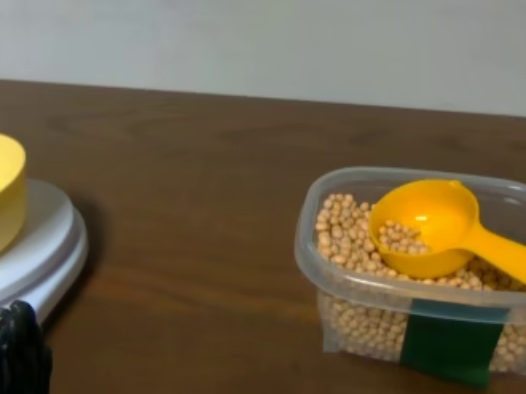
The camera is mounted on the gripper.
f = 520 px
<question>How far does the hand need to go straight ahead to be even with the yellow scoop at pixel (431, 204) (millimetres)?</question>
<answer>215 millimetres.</answer>
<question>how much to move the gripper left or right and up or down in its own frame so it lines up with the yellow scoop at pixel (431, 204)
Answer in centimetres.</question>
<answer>Right 8.5 centimetres, down 8.4 centimetres.</answer>
